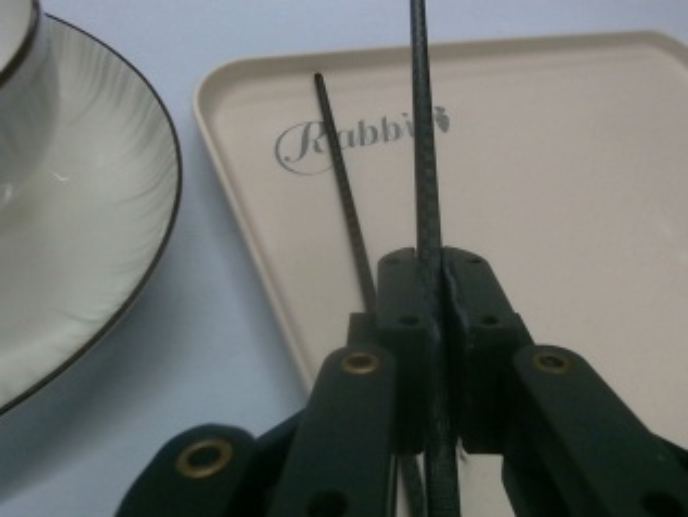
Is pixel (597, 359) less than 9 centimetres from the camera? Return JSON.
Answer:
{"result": false}
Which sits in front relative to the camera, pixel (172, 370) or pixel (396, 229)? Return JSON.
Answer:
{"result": "pixel (172, 370)"}
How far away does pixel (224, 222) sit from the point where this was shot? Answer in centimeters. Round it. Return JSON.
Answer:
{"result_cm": 19}
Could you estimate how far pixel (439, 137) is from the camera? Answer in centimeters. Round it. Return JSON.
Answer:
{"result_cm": 24}
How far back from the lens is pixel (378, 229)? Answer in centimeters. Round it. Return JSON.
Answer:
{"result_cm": 21}
